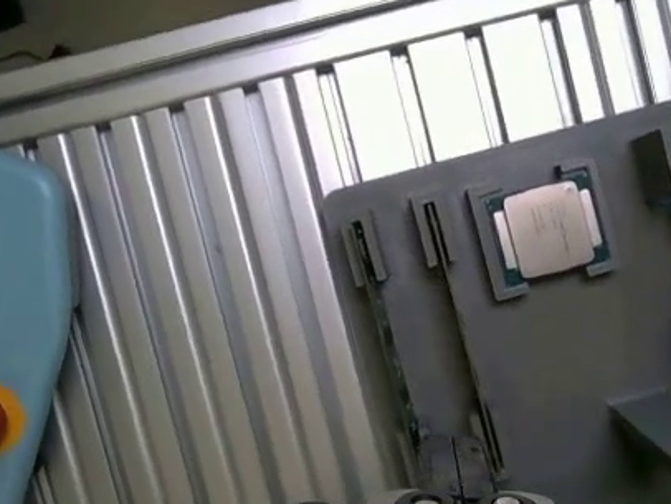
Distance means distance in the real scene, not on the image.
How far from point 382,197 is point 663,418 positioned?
17.2cm

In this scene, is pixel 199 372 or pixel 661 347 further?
pixel 199 372

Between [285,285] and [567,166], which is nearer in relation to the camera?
[567,166]

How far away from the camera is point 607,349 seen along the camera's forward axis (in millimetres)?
323

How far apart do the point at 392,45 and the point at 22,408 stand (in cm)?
25.7

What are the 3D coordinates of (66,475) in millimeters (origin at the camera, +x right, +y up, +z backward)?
(-144, -120, -360)

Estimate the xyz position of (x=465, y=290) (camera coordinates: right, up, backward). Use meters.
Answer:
(0.067, -0.020, -0.330)

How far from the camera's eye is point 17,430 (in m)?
0.323

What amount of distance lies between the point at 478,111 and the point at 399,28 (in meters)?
0.060

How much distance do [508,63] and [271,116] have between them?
0.127 metres

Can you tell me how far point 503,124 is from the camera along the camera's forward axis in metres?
0.336

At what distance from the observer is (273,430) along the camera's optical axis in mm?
349

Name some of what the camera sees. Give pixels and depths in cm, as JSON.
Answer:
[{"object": "bare processor", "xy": [547, 230], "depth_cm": 31.2}, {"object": "grey fixture", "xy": [564, 361], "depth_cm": 32.5}, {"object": "ram", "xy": [399, 361], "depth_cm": 33.4}]

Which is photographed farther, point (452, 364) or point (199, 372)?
point (199, 372)

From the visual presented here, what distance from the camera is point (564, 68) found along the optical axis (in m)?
0.334

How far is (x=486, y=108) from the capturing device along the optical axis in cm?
33.8

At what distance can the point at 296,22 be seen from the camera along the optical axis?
34.4 centimetres

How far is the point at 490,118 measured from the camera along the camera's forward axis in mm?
338
